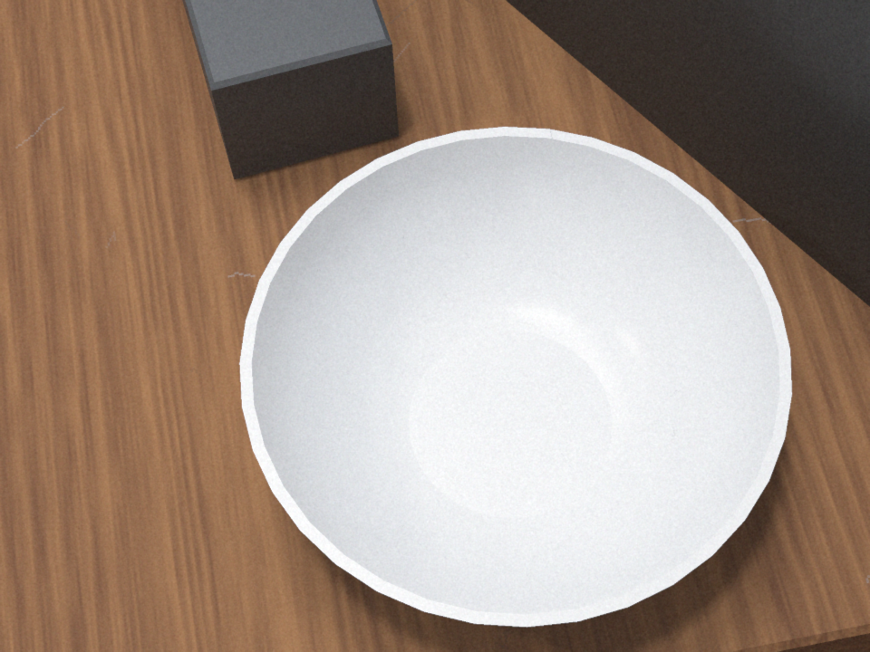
Is the bowl at x=516, y=377 nearer than 23 cm to the camera or not?
[A] Yes
[B] No
B

Is the point at x=618, y=518 nearer than 60 cm to the camera or not?
[A] Yes
[B] No
A

Is the point at x=468, y=446 nearer than 23 cm to the camera or not?
[A] No
[B] Yes
A

Is the point at x=182, y=51 nearer than 22 cm to the camera or not?
[A] No
[B] Yes
A

